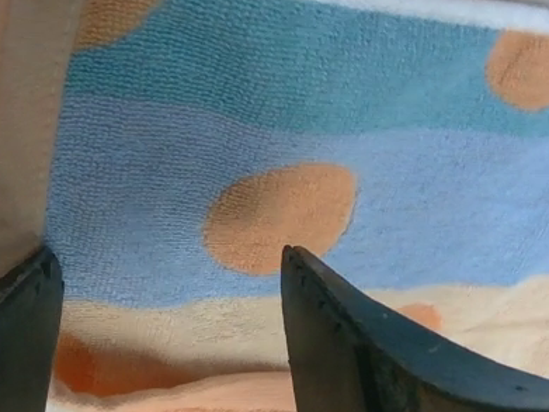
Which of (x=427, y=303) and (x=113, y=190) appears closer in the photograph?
(x=113, y=190)

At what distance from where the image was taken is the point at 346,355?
0.099m

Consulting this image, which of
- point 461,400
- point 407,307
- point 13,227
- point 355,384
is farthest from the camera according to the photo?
point 407,307

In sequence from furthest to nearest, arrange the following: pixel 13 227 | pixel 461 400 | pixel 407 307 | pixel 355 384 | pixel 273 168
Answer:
pixel 407 307 > pixel 273 168 > pixel 13 227 > pixel 355 384 > pixel 461 400

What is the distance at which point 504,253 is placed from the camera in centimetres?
22.4

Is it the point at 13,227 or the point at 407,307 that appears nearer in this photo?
the point at 13,227

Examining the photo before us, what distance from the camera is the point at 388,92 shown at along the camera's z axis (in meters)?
0.158

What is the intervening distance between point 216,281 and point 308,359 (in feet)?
0.181

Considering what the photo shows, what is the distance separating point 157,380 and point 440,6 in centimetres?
13.0

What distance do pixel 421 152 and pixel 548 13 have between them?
46mm

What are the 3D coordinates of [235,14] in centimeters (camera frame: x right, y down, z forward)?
(-0.9, -4.0, 12.6)

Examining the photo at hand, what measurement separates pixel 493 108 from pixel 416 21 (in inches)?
1.70

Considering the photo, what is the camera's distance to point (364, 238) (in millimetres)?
189

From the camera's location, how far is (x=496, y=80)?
17.2 centimetres

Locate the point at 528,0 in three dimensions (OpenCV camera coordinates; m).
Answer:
(0.062, -0.051, 0.162)

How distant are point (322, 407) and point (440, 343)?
1.14 inches

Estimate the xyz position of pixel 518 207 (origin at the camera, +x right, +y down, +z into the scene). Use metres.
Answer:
(0.077, 0.000, 0.211)

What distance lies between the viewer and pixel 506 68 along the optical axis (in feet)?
0.559

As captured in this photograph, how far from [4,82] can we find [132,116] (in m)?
0.029

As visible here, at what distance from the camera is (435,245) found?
206 millimetres

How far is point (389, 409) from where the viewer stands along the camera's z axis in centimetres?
8.2

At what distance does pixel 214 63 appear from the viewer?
0.431 feet
